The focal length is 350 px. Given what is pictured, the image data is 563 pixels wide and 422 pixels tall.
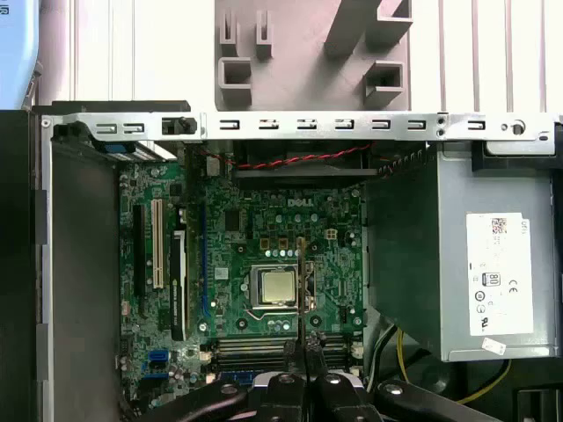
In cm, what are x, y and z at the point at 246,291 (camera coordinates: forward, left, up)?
(35.2, 3.5, -7.7)

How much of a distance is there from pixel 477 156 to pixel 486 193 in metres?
0.03

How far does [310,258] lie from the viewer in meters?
0.36

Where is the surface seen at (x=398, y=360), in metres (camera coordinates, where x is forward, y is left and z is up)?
(0.357, -0.120, -0.151)

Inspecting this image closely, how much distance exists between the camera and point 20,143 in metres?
0.20

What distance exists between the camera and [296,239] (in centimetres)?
35.6

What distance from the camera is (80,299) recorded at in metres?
0.28

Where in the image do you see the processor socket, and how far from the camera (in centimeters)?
(274, 285), 34.9 centimeters

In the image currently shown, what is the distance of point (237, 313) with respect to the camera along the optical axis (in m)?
0.35

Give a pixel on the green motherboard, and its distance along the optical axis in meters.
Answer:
[238, 247], 0.354 meters

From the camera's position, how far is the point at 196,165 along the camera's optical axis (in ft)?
1.08

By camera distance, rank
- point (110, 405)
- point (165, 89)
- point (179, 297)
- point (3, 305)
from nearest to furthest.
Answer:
1. point (3, 305)
2. point (179, 297)
3. point (110, 405)
4. point (165, 89)

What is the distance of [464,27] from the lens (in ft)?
1.27

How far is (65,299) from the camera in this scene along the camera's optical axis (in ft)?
0.84

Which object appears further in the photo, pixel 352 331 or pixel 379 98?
pixel 352 331

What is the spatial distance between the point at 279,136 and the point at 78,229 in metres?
0.18

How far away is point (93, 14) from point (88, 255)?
258 mm

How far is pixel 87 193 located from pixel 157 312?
13.3cm

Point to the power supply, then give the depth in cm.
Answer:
(457, 255), 22.4 cm

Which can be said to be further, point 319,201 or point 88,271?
point 319,201
